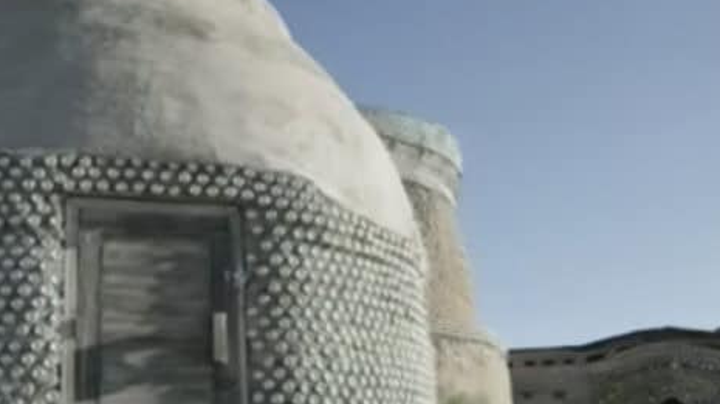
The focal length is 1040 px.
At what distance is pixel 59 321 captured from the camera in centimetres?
716

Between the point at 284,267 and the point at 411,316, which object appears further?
the point at 411,316

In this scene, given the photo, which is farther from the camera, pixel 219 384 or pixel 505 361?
pixel 505 361

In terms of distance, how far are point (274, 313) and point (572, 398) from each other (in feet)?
68.9

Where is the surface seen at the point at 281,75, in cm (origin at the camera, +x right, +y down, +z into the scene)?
(-71, -114, 936)

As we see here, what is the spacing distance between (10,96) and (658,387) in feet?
73.5

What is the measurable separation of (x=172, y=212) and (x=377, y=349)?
203 cm

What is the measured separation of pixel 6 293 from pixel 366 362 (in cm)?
287

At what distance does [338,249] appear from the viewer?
8.44 metres

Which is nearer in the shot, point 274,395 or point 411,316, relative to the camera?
point 274,395

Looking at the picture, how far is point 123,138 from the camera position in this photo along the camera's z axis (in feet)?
25.5

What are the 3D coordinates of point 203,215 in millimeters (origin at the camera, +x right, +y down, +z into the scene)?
(-1194, 106, 7895)

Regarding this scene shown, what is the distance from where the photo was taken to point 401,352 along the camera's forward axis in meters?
8.91

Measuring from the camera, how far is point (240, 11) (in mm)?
10083

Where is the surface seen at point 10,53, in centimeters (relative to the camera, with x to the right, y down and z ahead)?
(-289, -124, 831)

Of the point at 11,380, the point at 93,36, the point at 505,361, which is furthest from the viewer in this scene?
the point at 505,361

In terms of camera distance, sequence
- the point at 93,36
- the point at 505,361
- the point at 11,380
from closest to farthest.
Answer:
the point at 11,380
the point at 93,36
the point at 505,361

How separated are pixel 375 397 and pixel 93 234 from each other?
2.55m

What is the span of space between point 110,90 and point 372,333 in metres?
2.87

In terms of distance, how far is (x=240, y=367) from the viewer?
7557 mm

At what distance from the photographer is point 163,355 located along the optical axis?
24.4 feet

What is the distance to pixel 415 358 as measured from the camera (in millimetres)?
9260

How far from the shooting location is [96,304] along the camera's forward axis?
735 centimetres
